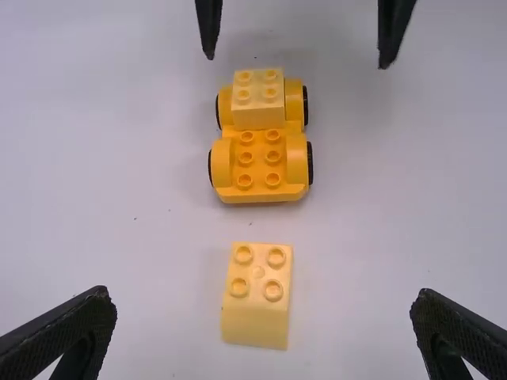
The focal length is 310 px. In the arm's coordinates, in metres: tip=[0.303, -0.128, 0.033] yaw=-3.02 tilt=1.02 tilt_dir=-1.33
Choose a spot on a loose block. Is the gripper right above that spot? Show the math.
Loose block: at (257, 313)
Where the gripper would land: (285, 331)
Error right in the image ~ -0.012 m
Error up in the image ~ 0.008 m
Image right, in the arm's axes = (cos(yaw), sin(yaw)) = (cos(-3.02), sin(-3.02)) = (-0.993, -0.121)
Image up, in the arm's axes = (-sin(yaw), cos(yaw)) = (0.121, -0.993)
Move = error right * image right + error up * image up = -0.012 * (-0.993, -0.121) + 0.008 * (0.121, -0.993) = (0.013, -0.006) m
Target = tip + move = (0.303, -0.128) + (0.013, -0.006) = (0.316, -0.134) m
Length of the move = sqrt(0.013**2 + (-0.006)**2) = 0.014 m
Lined up (within 0.02 m)? 0.014 < 0.02, so yes
